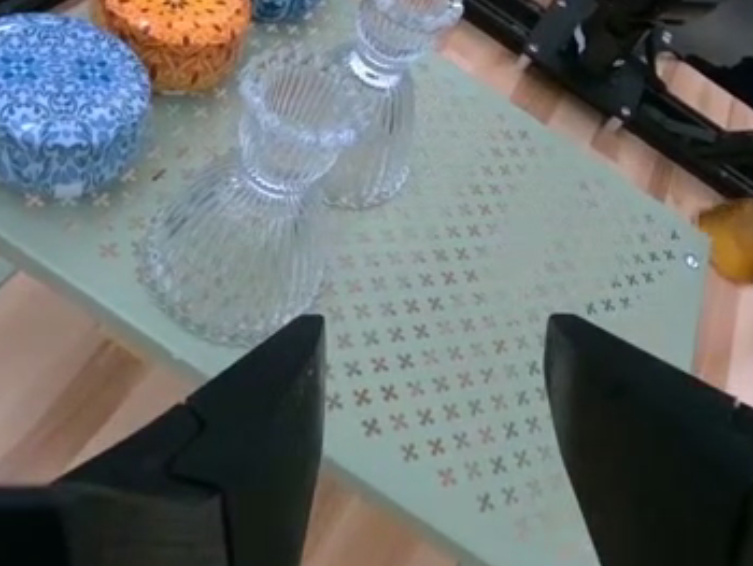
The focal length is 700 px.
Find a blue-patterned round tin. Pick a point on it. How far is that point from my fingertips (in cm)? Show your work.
Where the fingertips would meet: at (442, 352), depth ≈ 11.0 cm
Blue-patterned round tin: at (50, 76), depth ≈ 23.0 cm
Forward = object depth − fingertip depth = 23.0 − 11.0 = 12.0 cm
Right of the fingertips ≈ -11.9 cm
Down from the fingertips ≈ -7.0 cm
Distance = √(forward² + right² + down²) = √(12.0² + (-11.9)² + (-7.0)²) = 18.3 cm
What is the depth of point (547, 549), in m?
0.26
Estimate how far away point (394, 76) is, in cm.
26.3
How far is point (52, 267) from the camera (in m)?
0.24
